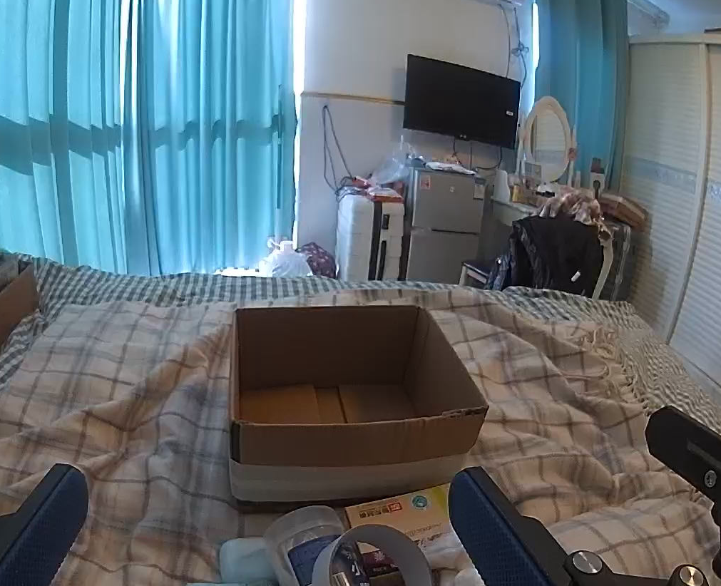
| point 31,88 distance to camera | 99.2 cm |
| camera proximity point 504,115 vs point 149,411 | point 149,411 |
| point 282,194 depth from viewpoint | 248.6 cm |
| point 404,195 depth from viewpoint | 223.7 cm |
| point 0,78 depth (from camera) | 80.6 cm |
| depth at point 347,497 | 35.5 cm |
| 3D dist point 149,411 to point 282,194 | 219.0 cm |
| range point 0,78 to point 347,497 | 132.6 cm |
